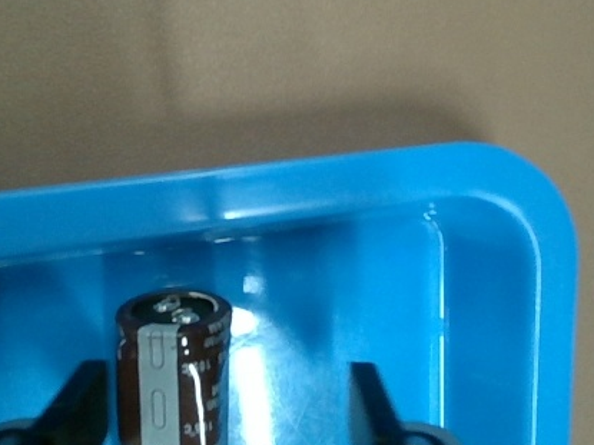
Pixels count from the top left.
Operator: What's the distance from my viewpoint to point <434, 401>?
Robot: Approx. 0.19 m
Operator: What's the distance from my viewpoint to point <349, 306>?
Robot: Approx. 0.17 m
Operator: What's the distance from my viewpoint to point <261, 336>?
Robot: Approx. 0.17 m
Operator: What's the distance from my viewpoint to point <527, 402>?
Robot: Approx. 0.16 m
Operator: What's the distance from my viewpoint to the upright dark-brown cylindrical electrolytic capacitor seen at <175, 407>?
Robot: Approx. 0.13 m
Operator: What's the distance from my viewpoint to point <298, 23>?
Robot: Approx. 0.15 m
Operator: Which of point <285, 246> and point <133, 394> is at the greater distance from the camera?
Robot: Point <285, 246>
